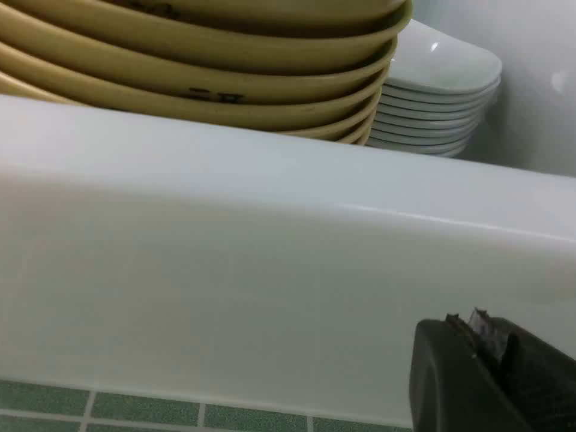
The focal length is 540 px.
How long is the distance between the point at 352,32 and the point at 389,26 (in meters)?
0.02

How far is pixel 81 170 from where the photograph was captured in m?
0.12

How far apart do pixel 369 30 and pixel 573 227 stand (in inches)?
4.68

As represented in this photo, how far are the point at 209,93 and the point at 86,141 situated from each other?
7.0cm

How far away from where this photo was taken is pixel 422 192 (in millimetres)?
136

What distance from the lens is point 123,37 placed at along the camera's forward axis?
17.7 centimetres

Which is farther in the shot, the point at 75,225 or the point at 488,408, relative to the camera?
the point at 75,225

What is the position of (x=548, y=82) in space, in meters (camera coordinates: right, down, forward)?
(0.167, -0.086, 0.362)

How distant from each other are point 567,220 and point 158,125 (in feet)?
0.34

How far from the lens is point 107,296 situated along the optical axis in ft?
0.51

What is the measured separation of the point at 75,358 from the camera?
18.5 cm

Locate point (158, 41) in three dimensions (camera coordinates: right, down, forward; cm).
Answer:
(-4.3, -5.7, 17.8)

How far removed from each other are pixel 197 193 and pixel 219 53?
0.08 metres

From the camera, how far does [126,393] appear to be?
0.20 meters

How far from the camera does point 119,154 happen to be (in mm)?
130

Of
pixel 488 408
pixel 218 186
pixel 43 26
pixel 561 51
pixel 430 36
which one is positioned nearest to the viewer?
pixel 488 408

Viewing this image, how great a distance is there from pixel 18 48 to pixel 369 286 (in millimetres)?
147

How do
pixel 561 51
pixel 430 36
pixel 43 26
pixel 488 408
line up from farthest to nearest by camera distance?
pixel 430 36 > pixel 561 51 > pixel 43 26 > pixel 488 408

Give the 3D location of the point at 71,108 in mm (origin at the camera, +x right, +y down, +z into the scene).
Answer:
(-57, -28, 140)

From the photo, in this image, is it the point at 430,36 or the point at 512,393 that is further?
the point at 430,36

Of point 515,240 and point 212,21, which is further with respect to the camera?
point 212,21

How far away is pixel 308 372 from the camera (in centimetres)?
18.2

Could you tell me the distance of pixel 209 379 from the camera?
0.623 feet
